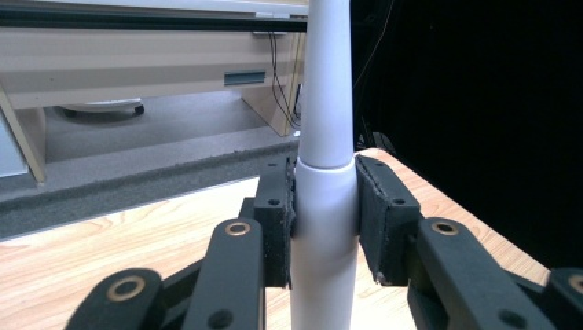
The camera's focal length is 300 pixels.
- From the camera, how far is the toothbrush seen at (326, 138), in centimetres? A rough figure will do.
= 9
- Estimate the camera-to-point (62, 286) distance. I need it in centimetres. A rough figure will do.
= 30
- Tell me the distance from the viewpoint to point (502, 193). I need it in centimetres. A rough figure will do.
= 94
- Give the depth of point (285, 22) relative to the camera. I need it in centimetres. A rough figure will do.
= 134
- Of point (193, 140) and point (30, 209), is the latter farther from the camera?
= No
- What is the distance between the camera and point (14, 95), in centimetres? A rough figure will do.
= 104
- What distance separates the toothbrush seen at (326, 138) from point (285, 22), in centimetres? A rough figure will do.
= 140
